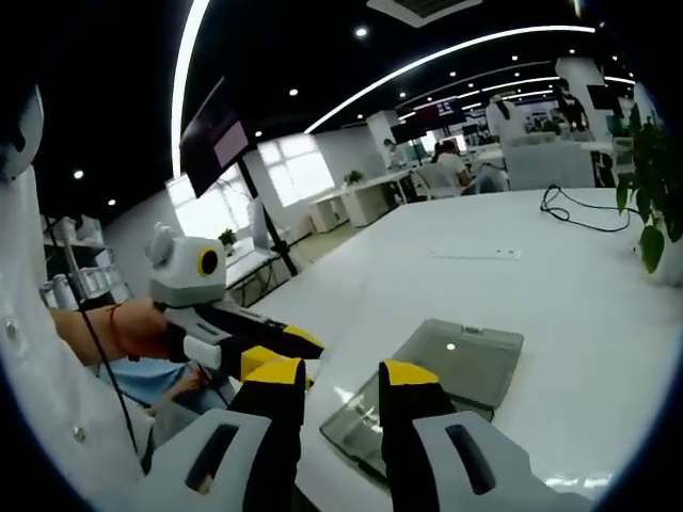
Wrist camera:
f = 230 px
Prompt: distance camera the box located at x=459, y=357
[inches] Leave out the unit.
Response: 9.9

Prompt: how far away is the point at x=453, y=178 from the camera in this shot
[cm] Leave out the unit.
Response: 186.0

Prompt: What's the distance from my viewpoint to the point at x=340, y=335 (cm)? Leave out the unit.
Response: 44.2

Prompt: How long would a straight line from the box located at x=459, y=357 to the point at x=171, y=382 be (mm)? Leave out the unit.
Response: 1088

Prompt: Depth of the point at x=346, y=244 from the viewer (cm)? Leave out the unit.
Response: 99.7

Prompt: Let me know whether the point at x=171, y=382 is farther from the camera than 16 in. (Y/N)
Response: Y

